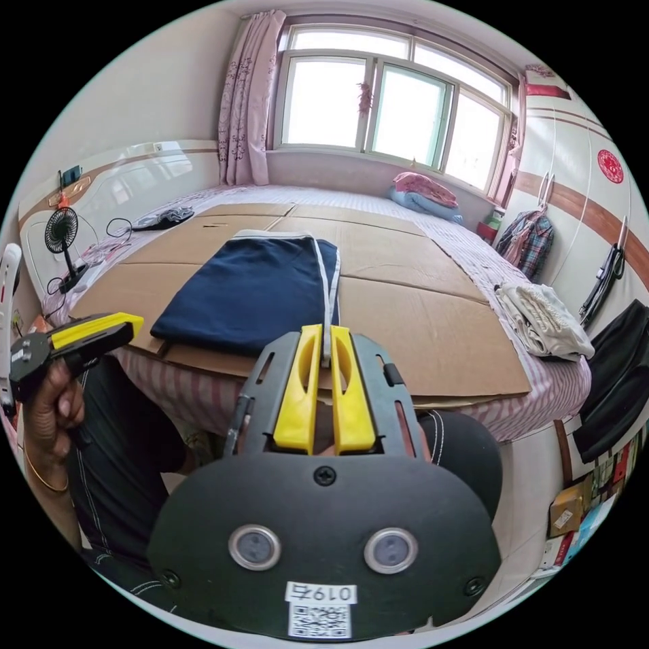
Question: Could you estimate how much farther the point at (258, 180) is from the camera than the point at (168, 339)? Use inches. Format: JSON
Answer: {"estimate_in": 56.6}

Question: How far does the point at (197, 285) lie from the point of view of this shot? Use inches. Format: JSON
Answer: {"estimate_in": 12.4}

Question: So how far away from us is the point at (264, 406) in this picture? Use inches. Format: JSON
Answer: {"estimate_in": 2.7}

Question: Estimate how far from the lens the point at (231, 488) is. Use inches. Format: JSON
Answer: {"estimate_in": 1.4}

